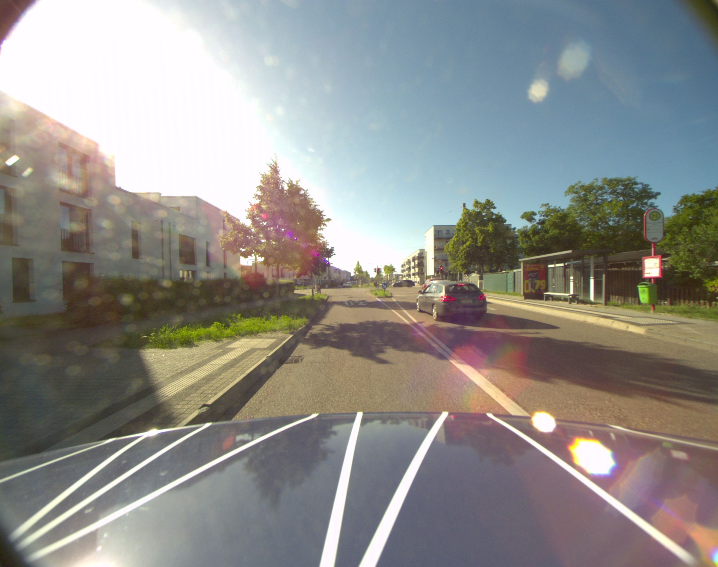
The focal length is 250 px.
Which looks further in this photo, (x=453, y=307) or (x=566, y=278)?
(x=566, y=278)

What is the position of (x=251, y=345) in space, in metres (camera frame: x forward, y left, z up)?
(6.31, 2.72, -1.48)

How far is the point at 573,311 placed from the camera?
1008 cm

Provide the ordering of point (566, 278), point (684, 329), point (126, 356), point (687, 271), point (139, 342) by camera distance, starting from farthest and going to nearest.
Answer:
point (566, 278) > point (687, 271) > point (684, 329) > point (139, 342) > point (126, 356)

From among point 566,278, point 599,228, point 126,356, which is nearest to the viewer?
point 126,356

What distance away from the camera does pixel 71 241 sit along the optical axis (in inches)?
499

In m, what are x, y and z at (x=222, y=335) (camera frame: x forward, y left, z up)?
(6.90, 3.78, -1.36)

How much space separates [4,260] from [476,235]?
37479mm

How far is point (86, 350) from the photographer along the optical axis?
5757 millimetres

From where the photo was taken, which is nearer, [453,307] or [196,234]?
[453,307]

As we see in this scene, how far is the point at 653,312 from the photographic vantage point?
8.63 metres

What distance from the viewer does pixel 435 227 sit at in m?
67.8

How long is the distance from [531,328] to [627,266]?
7.02 meters

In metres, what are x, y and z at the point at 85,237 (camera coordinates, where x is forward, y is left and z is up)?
(13.34, 14.53, 2.57)

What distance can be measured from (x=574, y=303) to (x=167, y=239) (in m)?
26.2

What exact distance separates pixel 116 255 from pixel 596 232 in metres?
44.3

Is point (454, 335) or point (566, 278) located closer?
point (454, 335)

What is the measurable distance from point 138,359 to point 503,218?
34.6m

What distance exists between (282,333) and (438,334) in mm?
4840

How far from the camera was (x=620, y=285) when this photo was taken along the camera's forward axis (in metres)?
11.5

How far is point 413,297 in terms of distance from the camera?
23.0 metres

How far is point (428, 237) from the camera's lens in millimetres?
75003

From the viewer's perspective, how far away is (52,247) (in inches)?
460
